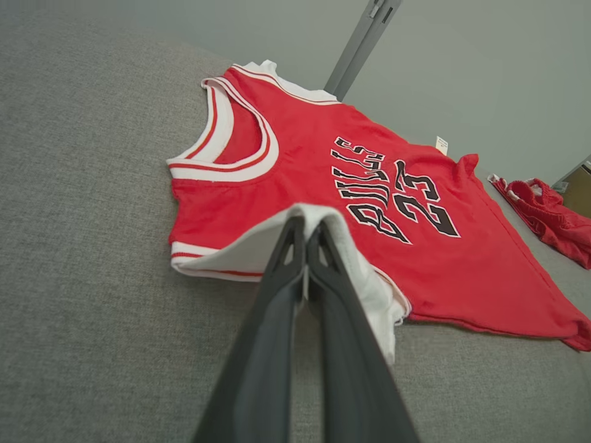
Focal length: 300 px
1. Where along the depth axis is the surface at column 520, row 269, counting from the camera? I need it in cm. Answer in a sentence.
The z-distance from the camera to the surface at column 520, row 269 is 31.2 cm.
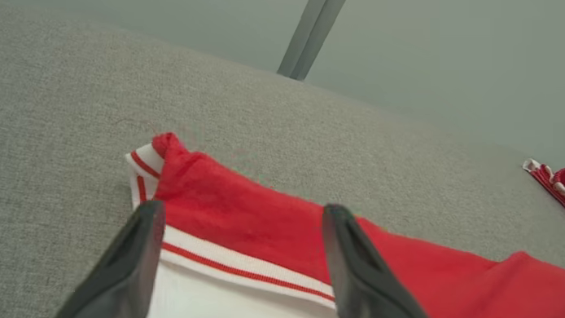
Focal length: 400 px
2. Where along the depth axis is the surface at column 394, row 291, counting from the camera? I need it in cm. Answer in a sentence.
The z-distance from the camera to the surface at column 394, row 291 is 8.1 cm.
